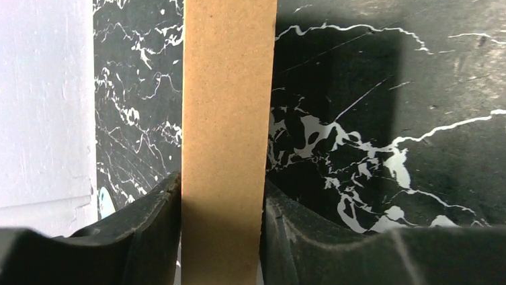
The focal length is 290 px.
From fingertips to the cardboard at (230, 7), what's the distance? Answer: 8.2 centimeters
